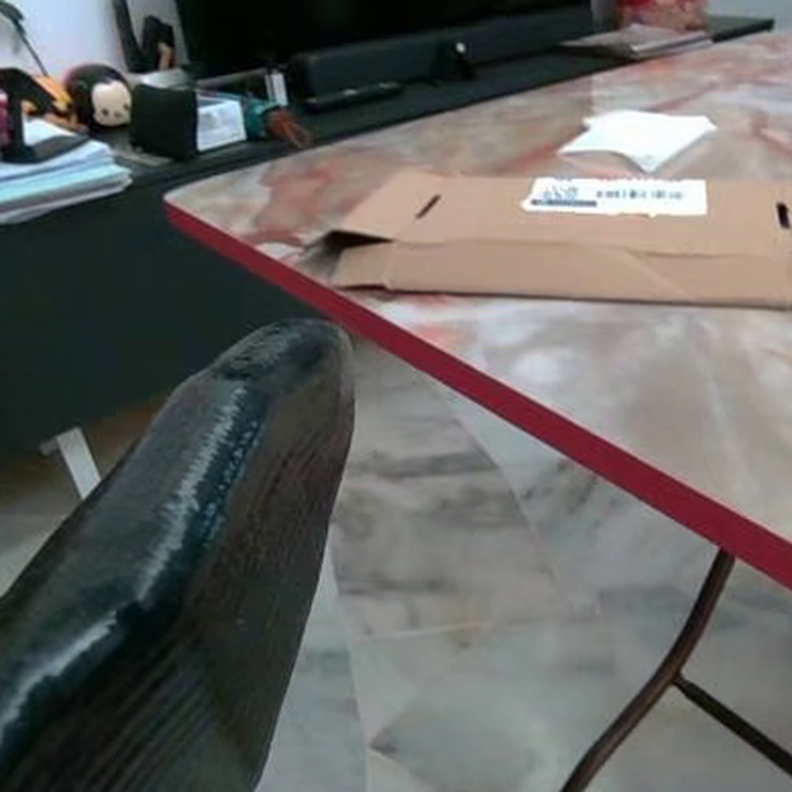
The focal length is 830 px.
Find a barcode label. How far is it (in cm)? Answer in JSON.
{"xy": [609, 198], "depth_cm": 46.8}
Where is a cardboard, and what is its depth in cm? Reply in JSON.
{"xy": [459, 235], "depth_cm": 42.9}
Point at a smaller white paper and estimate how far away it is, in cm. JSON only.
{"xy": [650, 139], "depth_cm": 59.6}
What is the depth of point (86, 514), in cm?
6.1
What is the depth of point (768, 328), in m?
0.349
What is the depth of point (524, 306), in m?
0.380
